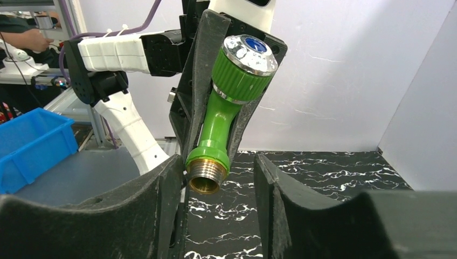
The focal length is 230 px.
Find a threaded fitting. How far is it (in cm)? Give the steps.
Position in the image: (207, 171)
Opposite edges: (187, 167), (221, 184)
Span in the image = √((221 - 187)² + (184 - 167)²) = 38 px
Real span ≈ 2.2 cm
Depth = focal length · real span / span in the image = 230 · 2.2 / 38 = 13.3 cm
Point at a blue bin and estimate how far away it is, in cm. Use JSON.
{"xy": [35, 150], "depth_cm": 62.9}
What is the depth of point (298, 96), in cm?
78.6
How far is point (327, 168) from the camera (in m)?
0.78
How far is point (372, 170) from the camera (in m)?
0.79
